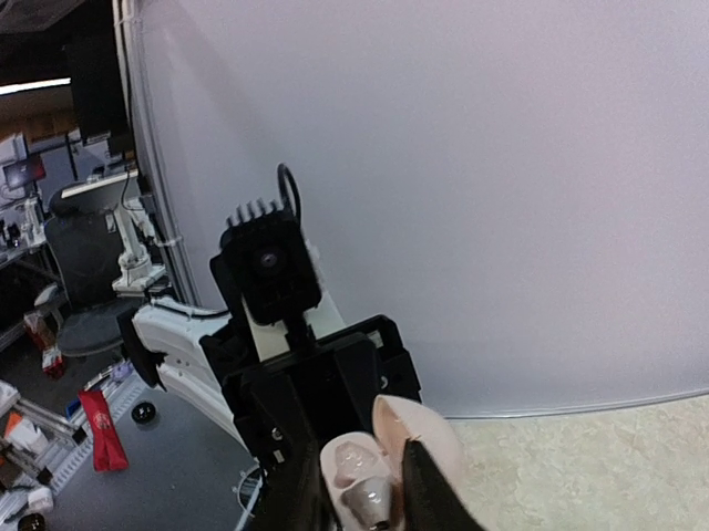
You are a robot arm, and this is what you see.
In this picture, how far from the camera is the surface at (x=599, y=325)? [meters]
approximately 0.476 meters

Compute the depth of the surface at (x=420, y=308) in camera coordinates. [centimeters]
approximately 52.3 centimeters

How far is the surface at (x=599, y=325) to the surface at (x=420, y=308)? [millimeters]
approximately 277 millimeters

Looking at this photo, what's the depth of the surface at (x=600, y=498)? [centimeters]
approximately 34.7 centimeters

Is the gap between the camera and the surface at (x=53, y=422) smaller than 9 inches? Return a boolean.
false

